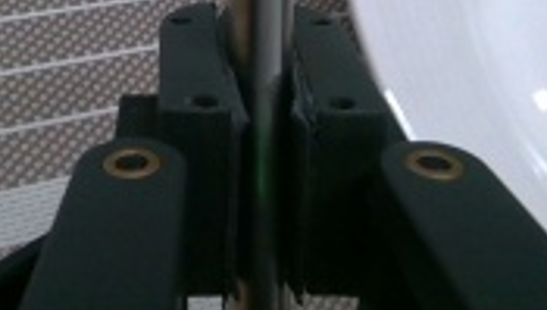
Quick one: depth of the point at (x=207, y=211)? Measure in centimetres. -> 8 centimetres.
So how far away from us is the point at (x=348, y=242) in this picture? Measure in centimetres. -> 8 centimetres.
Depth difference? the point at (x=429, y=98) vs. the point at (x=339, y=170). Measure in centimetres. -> 5 centimetres.
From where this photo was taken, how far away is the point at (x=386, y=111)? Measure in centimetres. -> 8 centimetres.
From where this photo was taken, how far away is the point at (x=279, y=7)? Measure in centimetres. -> 8 centimetres.
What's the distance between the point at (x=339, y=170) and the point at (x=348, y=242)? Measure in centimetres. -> 1 centimetre.
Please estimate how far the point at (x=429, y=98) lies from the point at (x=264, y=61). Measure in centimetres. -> 5 centimetres.
